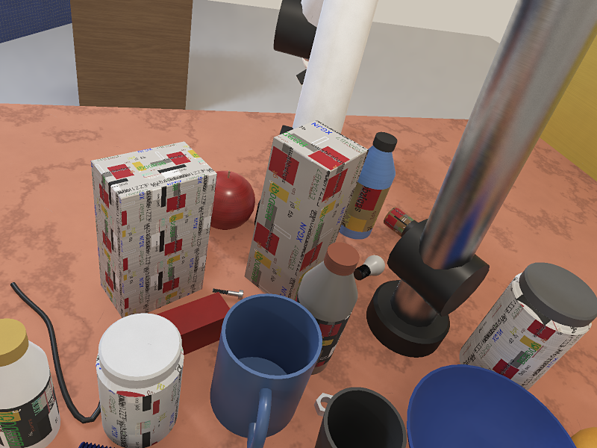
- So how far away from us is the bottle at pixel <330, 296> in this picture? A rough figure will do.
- 416 millimeters.
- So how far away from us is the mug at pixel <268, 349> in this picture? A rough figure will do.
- 475 millimeters.
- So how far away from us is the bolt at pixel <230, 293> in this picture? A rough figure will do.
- 538 millimeters.
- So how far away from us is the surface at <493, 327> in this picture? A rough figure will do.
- 484 millimeters.
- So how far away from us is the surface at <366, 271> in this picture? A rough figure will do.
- 602 millimeters.
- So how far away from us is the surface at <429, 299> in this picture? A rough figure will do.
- 479 millimeters.
